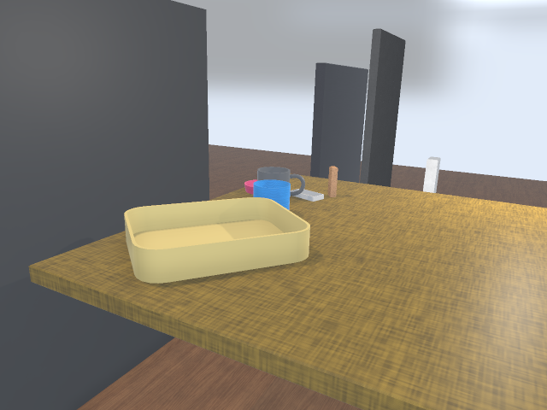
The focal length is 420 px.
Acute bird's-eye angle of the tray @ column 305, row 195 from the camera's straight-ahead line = 44 degrees
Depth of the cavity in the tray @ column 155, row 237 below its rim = 1.9 inches
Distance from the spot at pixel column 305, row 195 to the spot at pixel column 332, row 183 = 3.1 inches
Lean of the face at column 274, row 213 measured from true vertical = 0 degrees
